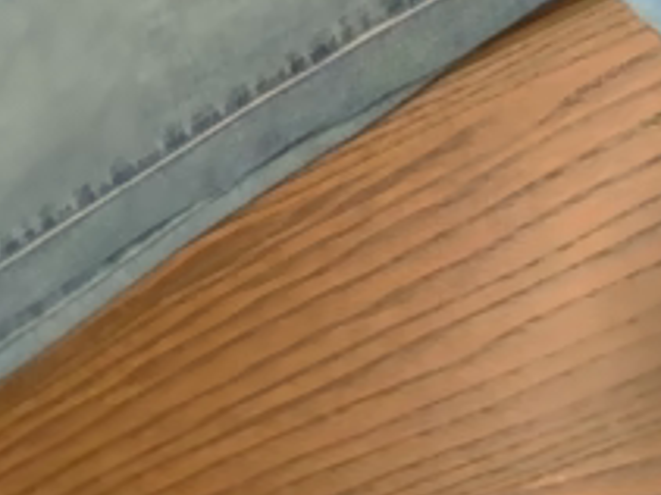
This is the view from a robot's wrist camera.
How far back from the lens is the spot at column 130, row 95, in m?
It's roughly 0.404 m from the lens.
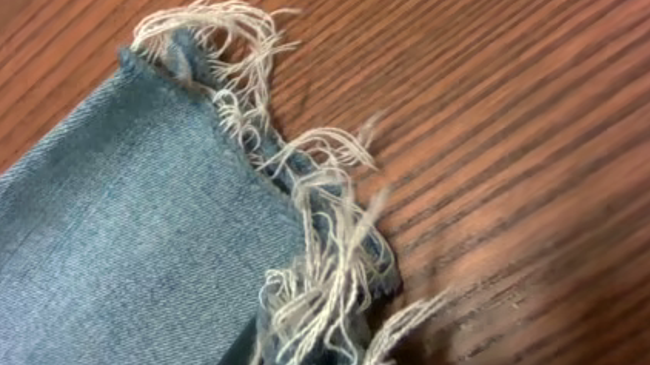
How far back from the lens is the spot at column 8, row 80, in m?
It's roughly 0.171 m from the lens.
